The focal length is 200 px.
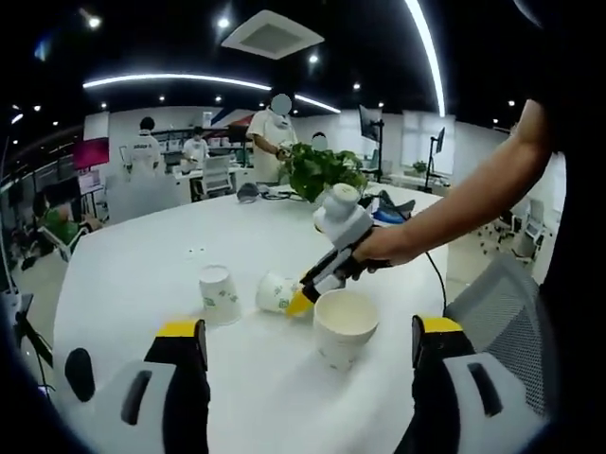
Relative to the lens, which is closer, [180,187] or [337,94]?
[180,187]

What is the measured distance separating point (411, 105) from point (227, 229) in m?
5.887

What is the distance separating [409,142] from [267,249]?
5730 millimetres

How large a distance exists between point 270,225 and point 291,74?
4.326 metres

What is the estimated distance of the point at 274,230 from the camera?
689mm

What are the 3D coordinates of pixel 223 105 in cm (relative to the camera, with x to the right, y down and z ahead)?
(-248.1, -358.3, 475.4)

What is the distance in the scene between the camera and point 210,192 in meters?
2.769

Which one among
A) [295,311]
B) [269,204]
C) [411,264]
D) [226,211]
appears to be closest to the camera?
[295,311]

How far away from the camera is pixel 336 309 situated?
0.712 ft

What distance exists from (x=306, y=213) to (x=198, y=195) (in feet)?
8.548

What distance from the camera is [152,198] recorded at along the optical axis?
32.48 inches

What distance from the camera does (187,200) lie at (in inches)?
96.63

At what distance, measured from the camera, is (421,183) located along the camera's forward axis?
3.087 m

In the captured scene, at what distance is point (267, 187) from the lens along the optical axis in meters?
1.250

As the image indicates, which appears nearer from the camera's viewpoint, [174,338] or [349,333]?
[174,338]

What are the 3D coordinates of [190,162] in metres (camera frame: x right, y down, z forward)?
(-2.276, -1.253, 3.273)

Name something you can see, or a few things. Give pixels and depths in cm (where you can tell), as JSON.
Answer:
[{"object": "tipped cup", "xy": [275, 292], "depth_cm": 31.4}, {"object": "potted plant", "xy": [317, 168], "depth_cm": 77.8}, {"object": "white worktop", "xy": [133, 274]}, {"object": "upright open cup", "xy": [345, 326], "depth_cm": 19.2}, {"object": "inverted cup", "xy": [219, 295], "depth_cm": 27.4}]

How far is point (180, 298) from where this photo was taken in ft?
1.073
